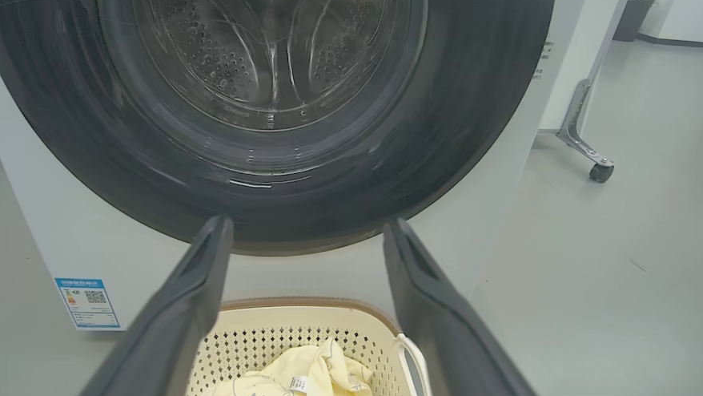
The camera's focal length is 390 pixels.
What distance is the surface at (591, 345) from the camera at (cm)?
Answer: It's 67.6 centimeters away.
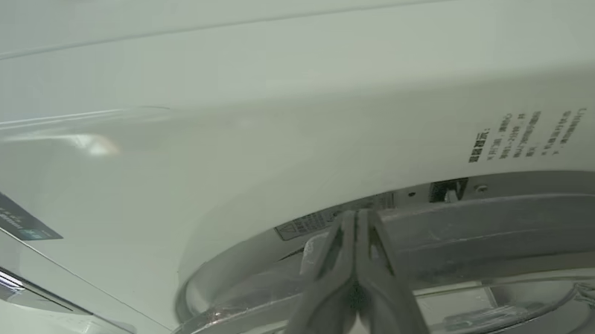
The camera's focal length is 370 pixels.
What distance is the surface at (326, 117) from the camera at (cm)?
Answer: It's 13.1 centimeters away.
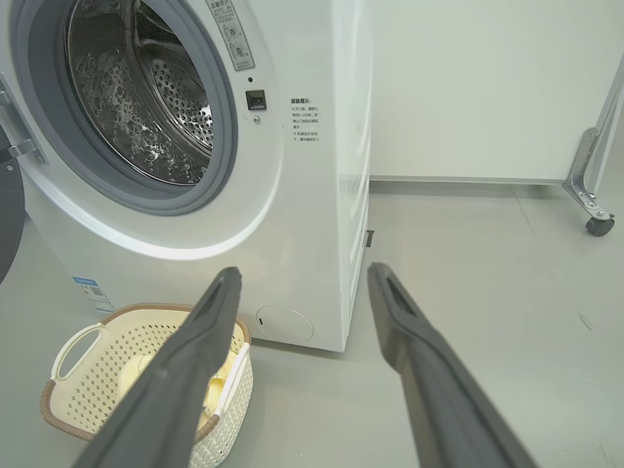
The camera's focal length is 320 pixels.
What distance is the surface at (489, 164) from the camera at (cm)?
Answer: It's 95.8 centimeters away.
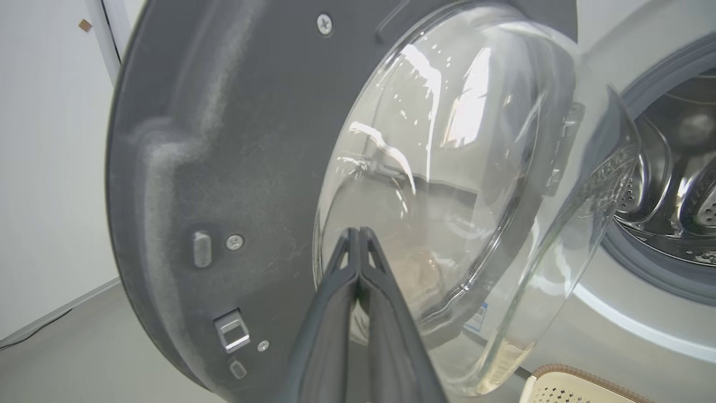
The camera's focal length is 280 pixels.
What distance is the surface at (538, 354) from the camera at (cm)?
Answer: It's 48.9 centimeters away.
